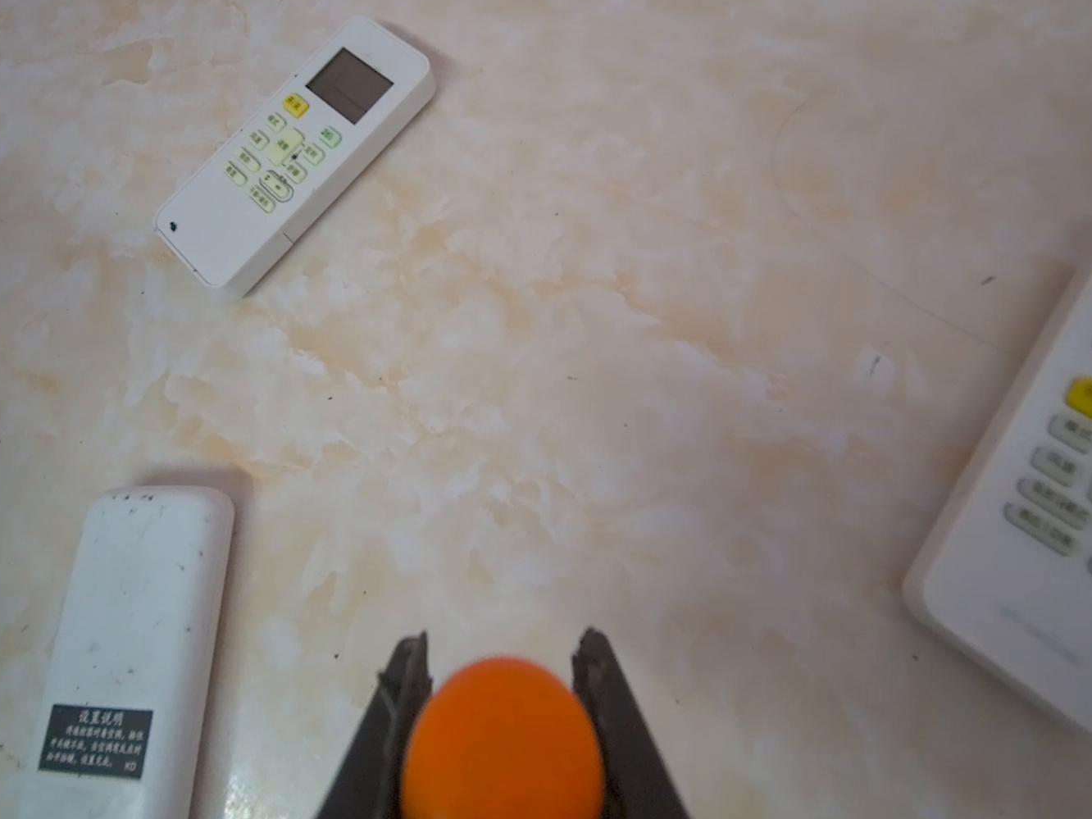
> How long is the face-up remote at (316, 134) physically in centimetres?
Approx. 13.0cm
